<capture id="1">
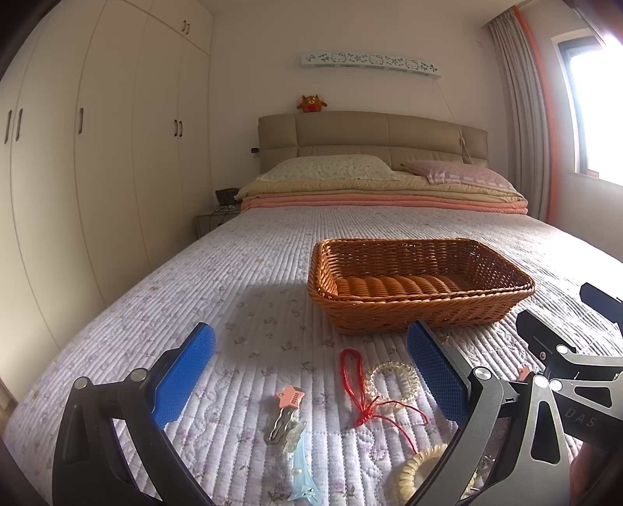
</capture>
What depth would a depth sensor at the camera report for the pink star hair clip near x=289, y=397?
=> 169 mm.
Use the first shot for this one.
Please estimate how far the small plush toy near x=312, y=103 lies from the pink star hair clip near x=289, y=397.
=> 1882 mm.
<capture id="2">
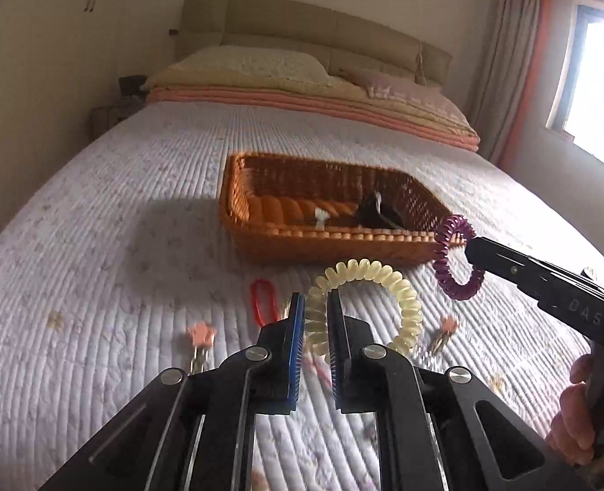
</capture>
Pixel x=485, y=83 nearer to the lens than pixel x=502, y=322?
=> No.
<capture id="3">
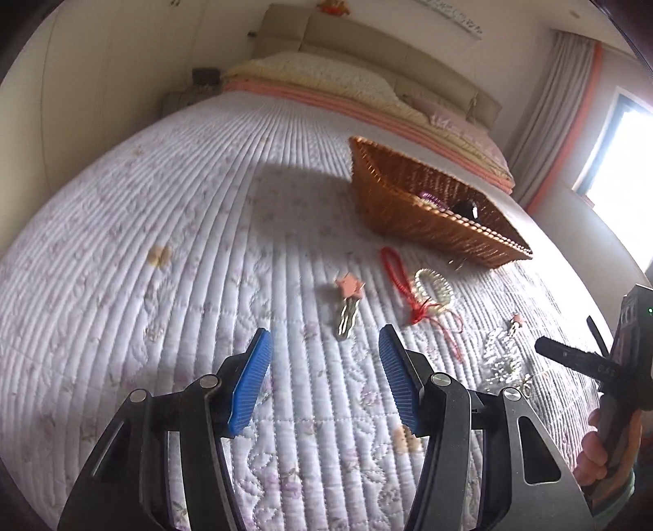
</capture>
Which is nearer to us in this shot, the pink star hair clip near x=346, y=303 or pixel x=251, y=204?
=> The pink star hair clip near x=346, y=303.
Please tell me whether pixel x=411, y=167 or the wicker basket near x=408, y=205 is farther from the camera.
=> Pixel x=411, y=167.
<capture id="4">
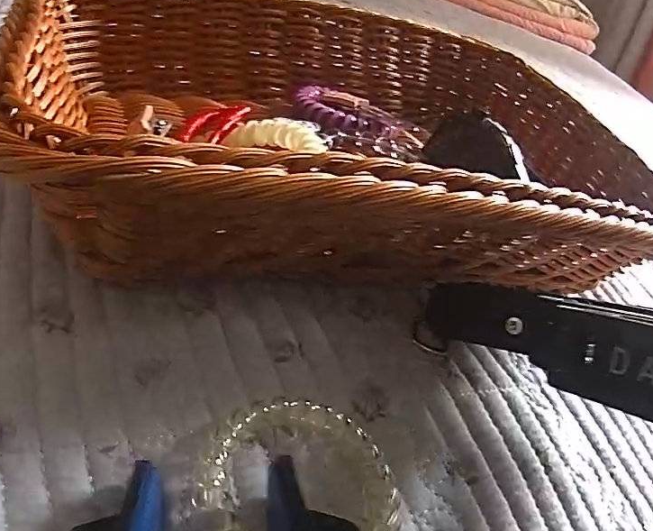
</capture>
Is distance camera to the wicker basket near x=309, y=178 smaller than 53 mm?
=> No.
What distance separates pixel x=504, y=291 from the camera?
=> 165 mm.
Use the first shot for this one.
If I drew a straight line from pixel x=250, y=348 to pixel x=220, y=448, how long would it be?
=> 120 mm.
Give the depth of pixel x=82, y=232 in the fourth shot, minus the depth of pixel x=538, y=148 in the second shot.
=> -1159 mm.
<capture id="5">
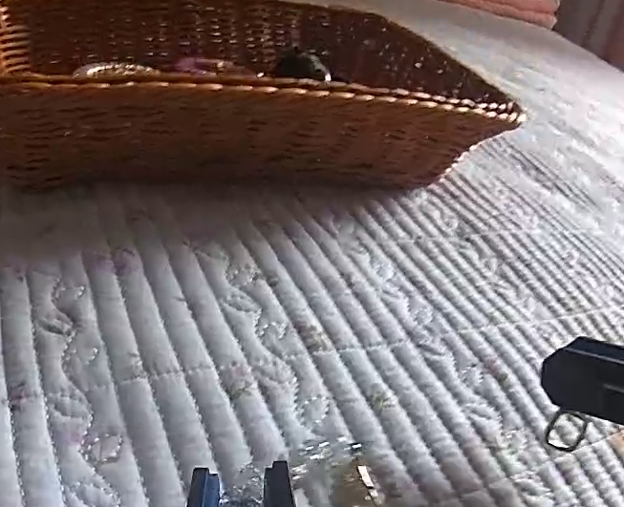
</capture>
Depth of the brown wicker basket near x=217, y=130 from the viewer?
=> 245 mm.
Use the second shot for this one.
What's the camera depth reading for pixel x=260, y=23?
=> 1200 mm.
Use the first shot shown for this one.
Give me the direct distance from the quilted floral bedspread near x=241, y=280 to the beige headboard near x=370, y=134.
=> 1551 mm.
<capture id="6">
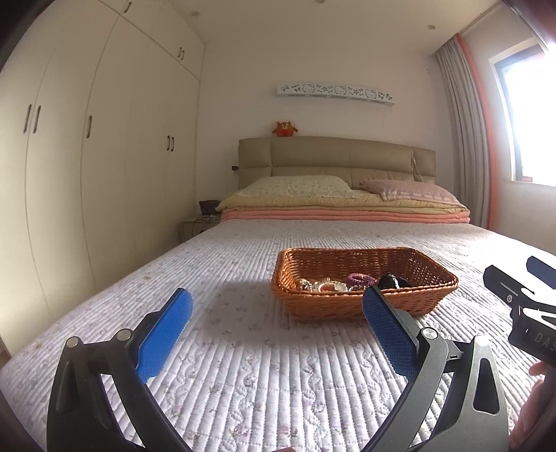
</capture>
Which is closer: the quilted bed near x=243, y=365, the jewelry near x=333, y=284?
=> The quilted bed.
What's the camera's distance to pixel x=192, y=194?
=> 1956 mm.
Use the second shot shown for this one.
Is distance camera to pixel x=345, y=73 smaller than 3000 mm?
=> Yes.
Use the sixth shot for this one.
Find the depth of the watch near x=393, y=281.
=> 272 mm.
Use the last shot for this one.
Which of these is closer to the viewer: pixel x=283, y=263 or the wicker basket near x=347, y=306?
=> The wicker basket near x=347, y=306.
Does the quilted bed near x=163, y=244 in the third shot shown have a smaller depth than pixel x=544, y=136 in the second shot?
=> Yes.
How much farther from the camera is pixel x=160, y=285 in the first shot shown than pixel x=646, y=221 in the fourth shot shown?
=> 192 mm.
